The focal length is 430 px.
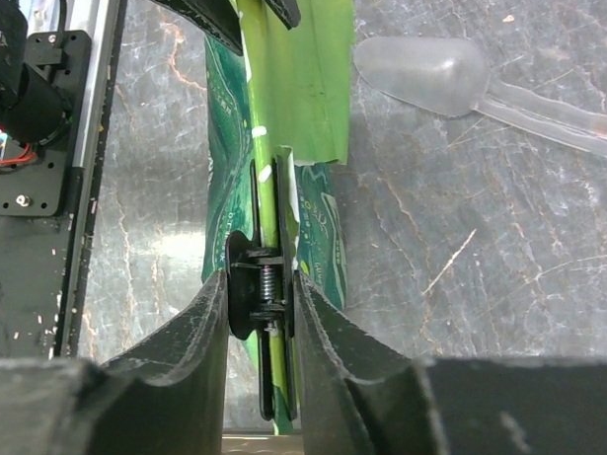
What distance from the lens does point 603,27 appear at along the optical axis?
1.289ft

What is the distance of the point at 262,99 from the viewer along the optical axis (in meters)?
0.17

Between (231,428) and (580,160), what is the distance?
1.170 feet

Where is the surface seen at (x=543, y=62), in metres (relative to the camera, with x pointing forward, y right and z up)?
(0.389, 0.208, 0.144)

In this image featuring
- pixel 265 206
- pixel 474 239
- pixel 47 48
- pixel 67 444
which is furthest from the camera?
pixel 47 48

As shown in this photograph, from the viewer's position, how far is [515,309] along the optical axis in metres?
0.34

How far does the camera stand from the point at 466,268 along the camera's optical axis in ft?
1.15

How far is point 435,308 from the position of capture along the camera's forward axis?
0.34 metres

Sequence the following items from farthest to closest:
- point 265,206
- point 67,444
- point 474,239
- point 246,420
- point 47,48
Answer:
1. point 47,48
2. point 474,239
3. point 246,420
4. point 265,206
5. point 67,444

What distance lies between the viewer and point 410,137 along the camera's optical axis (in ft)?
1.25

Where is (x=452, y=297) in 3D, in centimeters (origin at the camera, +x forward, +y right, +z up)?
(34.6, 11.7, -5.5)

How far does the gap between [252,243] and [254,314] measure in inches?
1.05

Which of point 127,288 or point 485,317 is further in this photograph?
point 127,288

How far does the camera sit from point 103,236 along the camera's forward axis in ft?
1.24

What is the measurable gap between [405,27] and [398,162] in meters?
0.14

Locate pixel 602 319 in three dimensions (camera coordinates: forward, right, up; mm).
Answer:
(335, 223, -69)

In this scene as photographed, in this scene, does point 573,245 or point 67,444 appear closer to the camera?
point 67,444

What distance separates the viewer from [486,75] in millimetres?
357

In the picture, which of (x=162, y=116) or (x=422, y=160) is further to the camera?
(x=162, y=116)

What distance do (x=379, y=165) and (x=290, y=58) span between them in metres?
0.19

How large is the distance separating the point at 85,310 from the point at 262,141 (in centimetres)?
28.8

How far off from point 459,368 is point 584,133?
1.257ft

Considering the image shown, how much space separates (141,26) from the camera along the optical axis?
0.43 meters
